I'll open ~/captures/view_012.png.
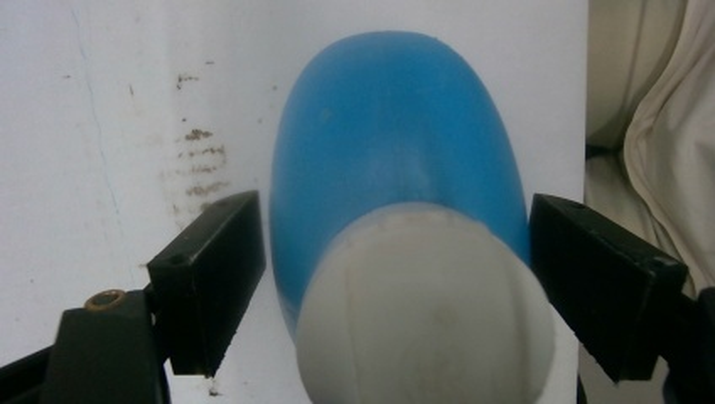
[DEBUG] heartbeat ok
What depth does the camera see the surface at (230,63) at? 21.8 centimetres
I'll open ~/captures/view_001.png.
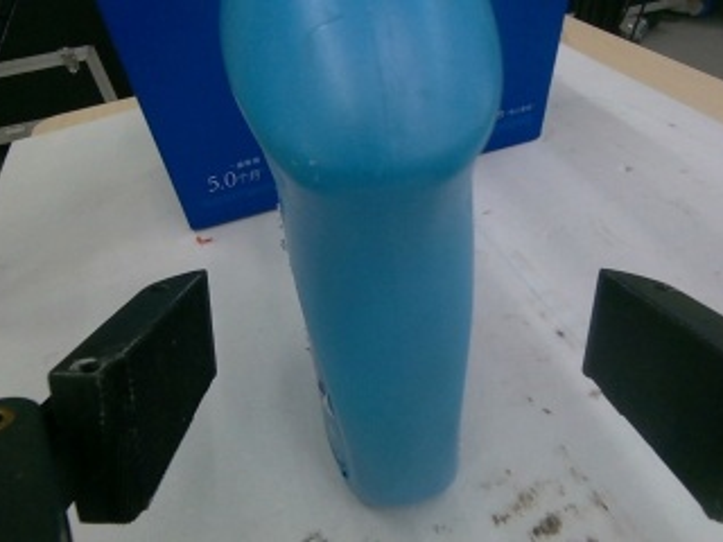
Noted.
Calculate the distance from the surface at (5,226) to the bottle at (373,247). 34.4 centimetres
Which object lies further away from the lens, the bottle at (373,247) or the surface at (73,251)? the surface at (73,251)
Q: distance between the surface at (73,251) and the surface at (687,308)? 32.1 centimetres
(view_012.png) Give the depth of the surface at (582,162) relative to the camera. 22.8 centimetres
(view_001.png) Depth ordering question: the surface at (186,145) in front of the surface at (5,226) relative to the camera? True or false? true
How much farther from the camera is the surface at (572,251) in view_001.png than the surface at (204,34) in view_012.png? 4.7 centimetres
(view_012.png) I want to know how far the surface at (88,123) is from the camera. 22.5 centimetres
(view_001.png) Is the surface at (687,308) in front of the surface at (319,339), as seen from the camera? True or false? true
